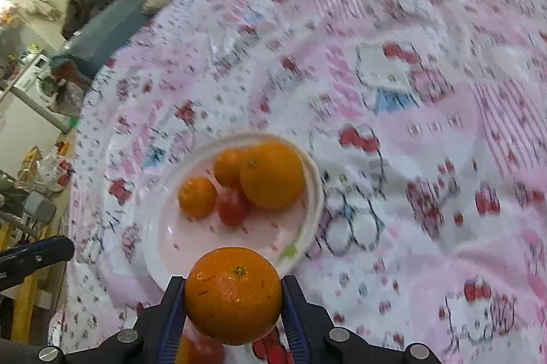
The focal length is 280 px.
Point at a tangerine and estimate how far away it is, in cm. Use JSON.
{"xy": [198, 193], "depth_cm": 29.3}
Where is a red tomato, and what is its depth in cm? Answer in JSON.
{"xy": [233, 204], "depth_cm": 27.2}
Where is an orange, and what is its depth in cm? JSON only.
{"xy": [233, 288], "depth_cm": 10.3}
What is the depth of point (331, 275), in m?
0.21
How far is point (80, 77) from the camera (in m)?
0.48
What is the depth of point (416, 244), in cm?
19.0
